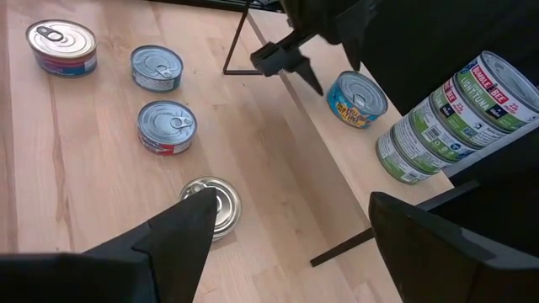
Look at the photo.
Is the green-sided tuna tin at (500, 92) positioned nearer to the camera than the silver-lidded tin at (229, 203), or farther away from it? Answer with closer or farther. Closer.
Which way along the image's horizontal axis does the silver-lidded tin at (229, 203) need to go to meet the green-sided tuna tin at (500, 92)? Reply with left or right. Right.
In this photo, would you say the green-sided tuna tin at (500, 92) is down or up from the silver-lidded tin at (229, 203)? Up.
